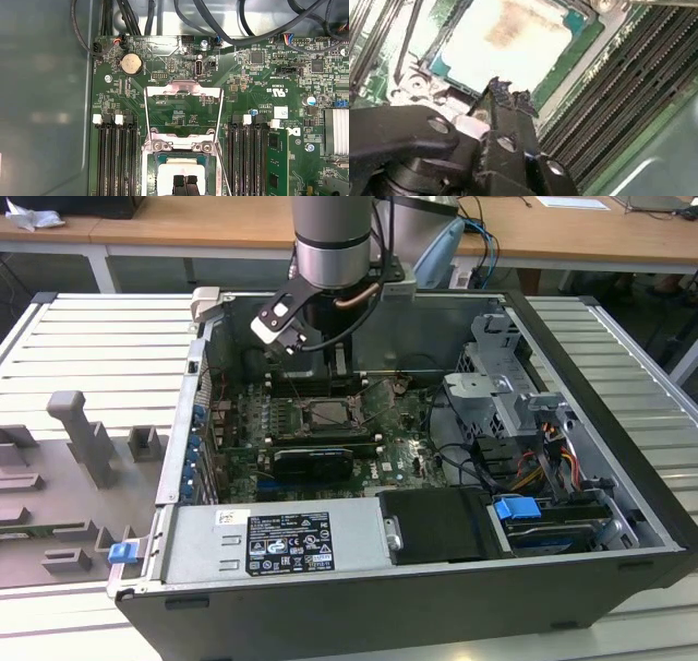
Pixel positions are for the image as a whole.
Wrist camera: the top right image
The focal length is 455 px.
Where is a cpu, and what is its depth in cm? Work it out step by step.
Pixel: (506, 34)
Edges: (462, 15), (549, 73)
Apparent size = sqrt((549 - 462)**2 + (73 - 15)**2) = 105 px
True size ~ 4.4 cm
Distance from the camera = focal length * true size / apparent size = 455 * 4.4 / 105 = 19.1 cm
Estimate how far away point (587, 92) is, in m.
0.202
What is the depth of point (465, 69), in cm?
19.1
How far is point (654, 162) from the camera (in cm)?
21.7
